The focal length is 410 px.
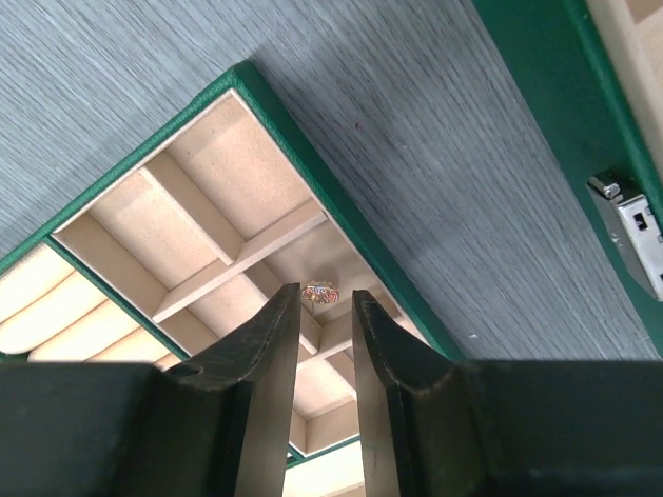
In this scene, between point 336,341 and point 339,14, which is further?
point 336,341

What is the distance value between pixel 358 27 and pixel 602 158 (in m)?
0.08

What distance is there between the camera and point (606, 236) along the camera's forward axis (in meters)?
0.14

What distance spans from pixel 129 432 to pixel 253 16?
12.3 centimetres

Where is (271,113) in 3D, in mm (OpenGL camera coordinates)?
(-17, 39, -119)

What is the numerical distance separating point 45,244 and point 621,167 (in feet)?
0.57

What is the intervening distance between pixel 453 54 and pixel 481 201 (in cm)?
5.2

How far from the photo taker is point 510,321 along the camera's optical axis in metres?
0.18

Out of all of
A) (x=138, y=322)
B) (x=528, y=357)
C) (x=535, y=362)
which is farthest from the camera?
(x=528, y=357)

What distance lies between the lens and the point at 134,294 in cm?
15.3

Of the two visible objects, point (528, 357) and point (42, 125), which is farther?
point (528, 357)

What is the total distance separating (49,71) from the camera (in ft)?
0.43

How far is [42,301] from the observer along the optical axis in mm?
158

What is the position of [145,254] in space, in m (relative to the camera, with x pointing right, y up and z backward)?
(-0.072, -0.002, -0.160)

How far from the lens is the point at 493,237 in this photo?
0.515 feet

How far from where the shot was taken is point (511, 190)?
14.7 centimetres

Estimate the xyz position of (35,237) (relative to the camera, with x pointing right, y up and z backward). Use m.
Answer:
(-0.099, 0.004, -0.136)

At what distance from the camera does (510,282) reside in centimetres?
16.7

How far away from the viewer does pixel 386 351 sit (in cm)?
8.7

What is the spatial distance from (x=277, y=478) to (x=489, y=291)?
0.11 metres

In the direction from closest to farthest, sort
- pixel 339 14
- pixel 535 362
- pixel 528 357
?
1. pixel 535 362
2. pixel 339 14
3. pixel 528 357

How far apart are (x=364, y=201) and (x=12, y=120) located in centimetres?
12.5

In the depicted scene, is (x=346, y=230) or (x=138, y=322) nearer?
(x=346, y=230)
